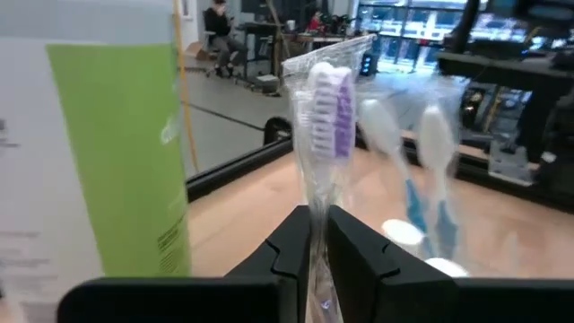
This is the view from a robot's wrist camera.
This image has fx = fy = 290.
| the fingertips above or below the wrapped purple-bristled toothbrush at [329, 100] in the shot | below |
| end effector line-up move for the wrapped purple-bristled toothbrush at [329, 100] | 4mm to the right and 42mm up |
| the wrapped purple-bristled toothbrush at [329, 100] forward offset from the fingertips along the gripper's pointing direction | 7mm |
